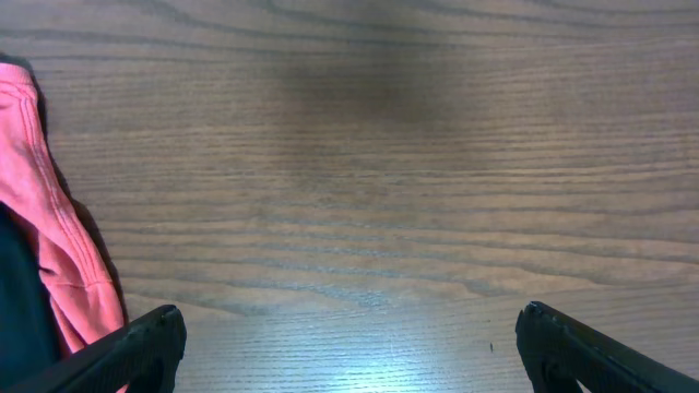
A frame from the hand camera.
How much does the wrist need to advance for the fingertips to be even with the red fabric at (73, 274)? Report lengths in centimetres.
12.3 centimetres
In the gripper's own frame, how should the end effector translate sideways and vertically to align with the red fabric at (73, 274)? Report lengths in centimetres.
Left 19.2 centimetres; down 8.2 centimetres
